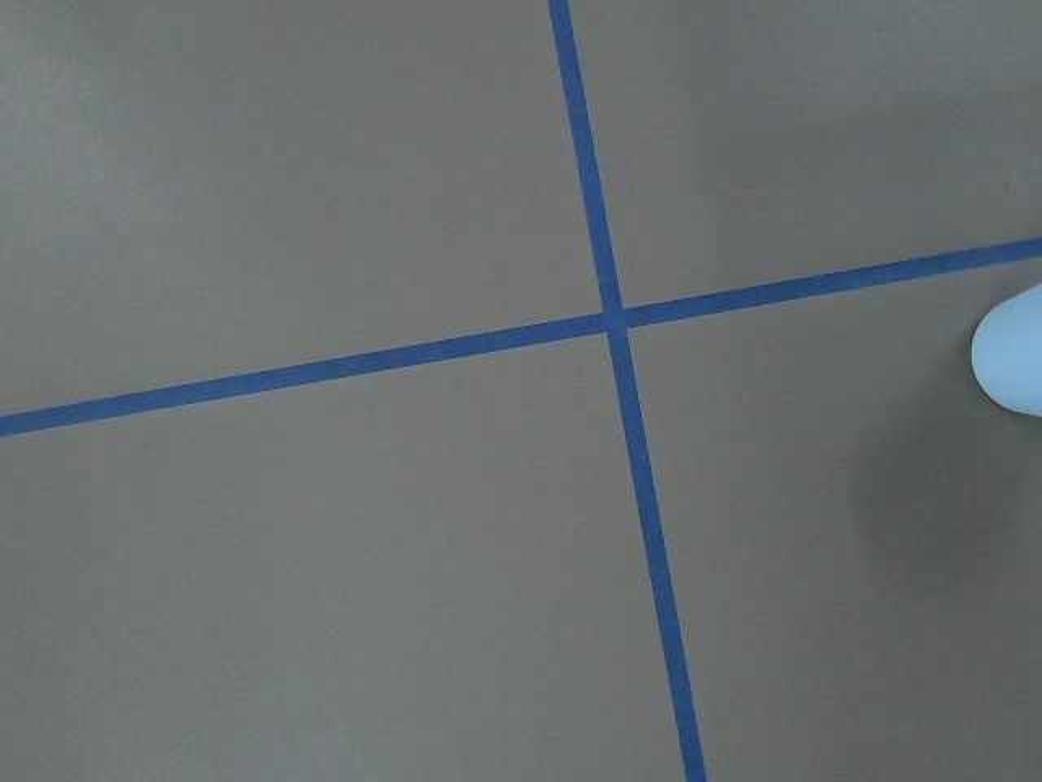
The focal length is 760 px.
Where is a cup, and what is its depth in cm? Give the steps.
Pixel: (1013, 351)
Edge pixels: (1005, 300), (1005, 409)
Apparent size = 409 - 300 = 109 px
True size: about 5.1 cm
Distance = focal length * true size / apparent size = 760 * 5.1 / 109 = 35.6 cm
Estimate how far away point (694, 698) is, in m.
0.376
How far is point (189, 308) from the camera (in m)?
0.380
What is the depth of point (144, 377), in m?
0.380
